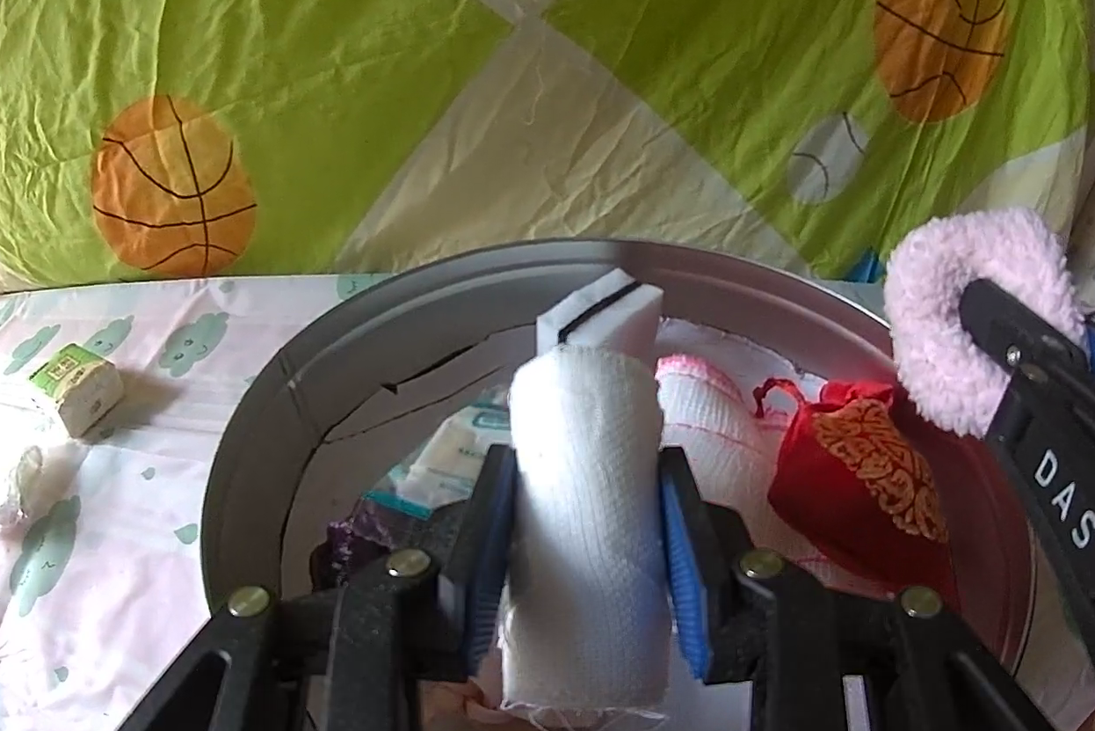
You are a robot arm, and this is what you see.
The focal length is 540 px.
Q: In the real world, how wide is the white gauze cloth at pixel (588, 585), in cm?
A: 2.9 centimeters.
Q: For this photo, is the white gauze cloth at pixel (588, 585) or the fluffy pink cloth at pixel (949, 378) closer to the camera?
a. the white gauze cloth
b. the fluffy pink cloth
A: a
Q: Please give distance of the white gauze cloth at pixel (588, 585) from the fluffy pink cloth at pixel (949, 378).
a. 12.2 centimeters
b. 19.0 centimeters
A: a
